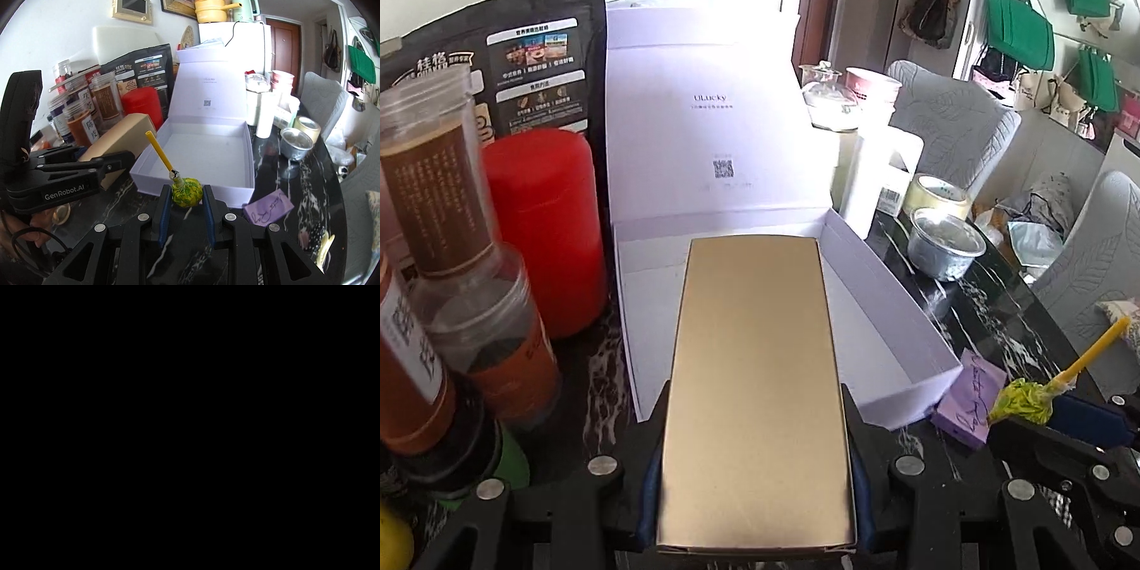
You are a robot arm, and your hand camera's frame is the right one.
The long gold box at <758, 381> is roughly 4.3 centimetres across.
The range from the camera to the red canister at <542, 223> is 22.3 centimetres.
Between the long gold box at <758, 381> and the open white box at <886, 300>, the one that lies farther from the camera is the open white box.
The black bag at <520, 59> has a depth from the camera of 24.4 centimetres.
